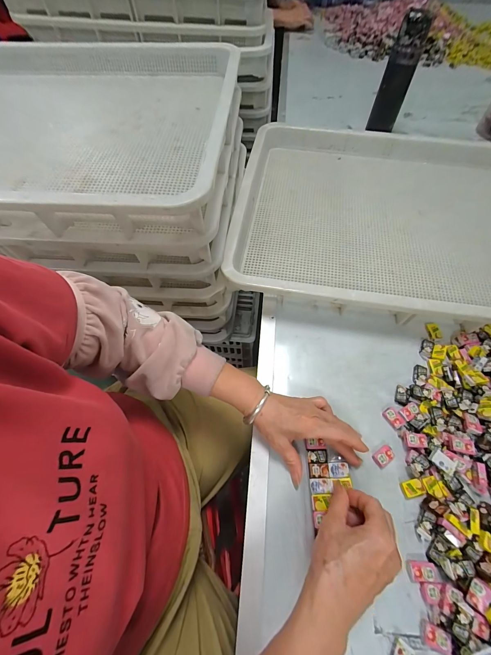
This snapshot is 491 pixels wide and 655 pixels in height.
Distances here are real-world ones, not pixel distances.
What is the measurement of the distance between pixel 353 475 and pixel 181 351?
27.2 centimetres

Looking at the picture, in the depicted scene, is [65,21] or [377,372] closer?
[377,372]

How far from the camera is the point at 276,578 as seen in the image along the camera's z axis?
12.25 inches

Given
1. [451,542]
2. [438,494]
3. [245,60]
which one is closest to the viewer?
[451,542]

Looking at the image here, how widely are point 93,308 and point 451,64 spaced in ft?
5.006

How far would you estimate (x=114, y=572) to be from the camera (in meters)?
0.219

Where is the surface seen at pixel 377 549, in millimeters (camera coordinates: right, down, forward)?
(117, 196, 246)

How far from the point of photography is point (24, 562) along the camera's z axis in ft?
0.546

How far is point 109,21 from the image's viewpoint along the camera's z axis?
25.05 inches

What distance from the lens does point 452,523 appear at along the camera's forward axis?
31.9 centimetres

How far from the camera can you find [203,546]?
0.461 meters

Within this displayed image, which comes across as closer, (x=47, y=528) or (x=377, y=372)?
(x=47, y=528)

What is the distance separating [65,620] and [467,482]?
425mm

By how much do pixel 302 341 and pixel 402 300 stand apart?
0.160 metres

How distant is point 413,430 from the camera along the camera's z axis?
1.219 ft

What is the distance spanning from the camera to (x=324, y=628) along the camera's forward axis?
0.221 m

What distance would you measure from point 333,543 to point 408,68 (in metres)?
0.934

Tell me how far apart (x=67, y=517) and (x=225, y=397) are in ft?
0.622

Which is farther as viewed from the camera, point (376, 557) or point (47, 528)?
point (376, 557)

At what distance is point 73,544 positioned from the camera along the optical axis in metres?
0.190

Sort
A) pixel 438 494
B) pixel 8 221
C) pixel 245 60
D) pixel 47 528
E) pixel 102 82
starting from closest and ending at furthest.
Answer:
1. pixel 47 528
2. pixel 438 494
3. pixel 8 221
4. pixel 102 82
5. pixel 245 60

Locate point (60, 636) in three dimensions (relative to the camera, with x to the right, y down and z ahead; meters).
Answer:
(-0.112, 0.186, 0.174)

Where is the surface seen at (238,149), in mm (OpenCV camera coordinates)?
(-16, -388, 580)
